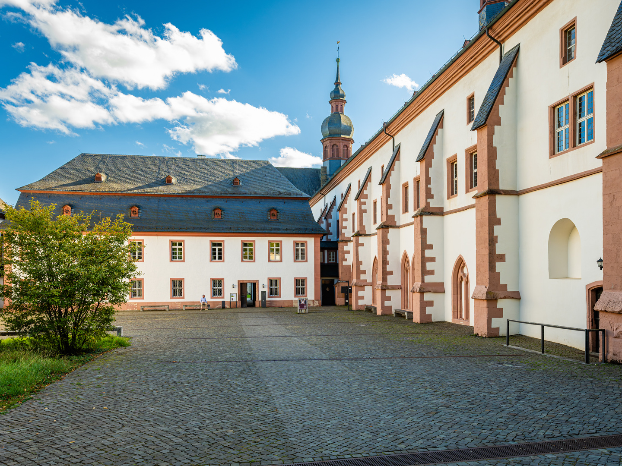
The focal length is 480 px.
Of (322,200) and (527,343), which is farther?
(322,200)

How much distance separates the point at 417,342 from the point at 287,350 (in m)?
4.23

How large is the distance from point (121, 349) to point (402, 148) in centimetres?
1849

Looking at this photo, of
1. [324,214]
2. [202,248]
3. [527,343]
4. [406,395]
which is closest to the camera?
[406,395]

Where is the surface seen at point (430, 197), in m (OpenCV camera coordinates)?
(5.42, -1.62, 21.44)

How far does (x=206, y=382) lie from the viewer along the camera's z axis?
31.7 ft

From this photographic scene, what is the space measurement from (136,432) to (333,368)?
5375 mm

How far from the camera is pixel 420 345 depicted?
1447cm

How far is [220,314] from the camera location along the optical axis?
2951 cm

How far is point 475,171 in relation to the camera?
1898cm

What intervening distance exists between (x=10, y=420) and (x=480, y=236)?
13.6 m

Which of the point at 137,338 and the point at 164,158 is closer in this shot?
the point at 137,338

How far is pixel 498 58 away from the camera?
17.2m

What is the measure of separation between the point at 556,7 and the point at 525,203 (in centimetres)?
590

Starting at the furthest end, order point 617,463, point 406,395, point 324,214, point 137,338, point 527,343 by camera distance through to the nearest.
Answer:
point 324,214, point 137,338, point 527,343, point 406,395, point 617,463

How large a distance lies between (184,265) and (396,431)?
3019 centimetres

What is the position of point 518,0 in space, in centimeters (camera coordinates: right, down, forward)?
(672, -755, 1527)

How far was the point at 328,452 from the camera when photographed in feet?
18.6

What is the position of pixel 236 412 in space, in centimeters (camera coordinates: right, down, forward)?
(-116, 278, 740)

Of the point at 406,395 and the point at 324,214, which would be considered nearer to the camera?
the point at 406,395

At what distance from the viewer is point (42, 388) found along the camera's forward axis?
9.28m

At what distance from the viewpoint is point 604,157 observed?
35.8 ft

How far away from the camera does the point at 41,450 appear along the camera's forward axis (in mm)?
5885
